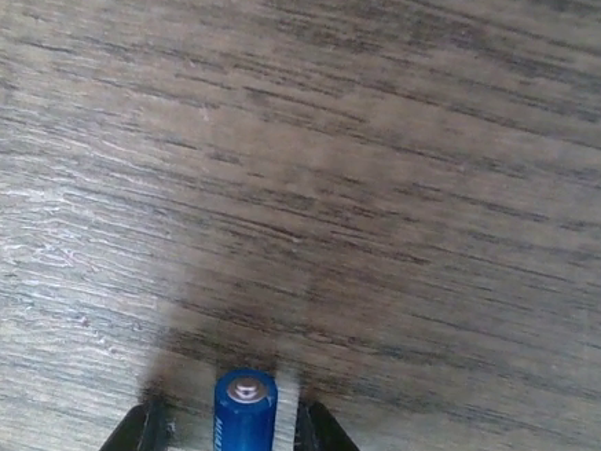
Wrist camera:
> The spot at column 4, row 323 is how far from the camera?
0.087 m
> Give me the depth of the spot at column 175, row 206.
0.079 m
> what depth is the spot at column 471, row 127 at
0.074 m
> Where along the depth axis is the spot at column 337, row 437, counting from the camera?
0.076 m
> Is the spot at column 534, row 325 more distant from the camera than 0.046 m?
Yep
